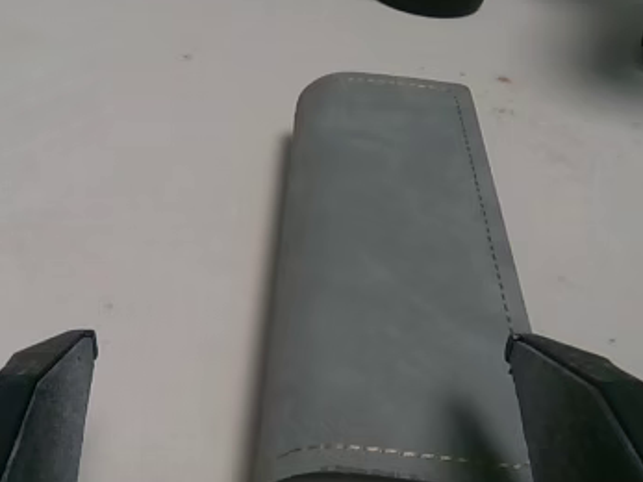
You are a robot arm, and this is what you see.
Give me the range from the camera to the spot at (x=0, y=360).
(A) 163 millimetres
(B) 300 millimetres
A
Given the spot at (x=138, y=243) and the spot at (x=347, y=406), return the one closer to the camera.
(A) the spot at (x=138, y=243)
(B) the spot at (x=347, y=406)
B
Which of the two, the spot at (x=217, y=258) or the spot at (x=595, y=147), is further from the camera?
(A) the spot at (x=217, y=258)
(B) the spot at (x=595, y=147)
B
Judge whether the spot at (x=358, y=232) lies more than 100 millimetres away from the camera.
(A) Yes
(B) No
A
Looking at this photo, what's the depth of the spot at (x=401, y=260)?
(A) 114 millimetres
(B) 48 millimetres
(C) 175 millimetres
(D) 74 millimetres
C
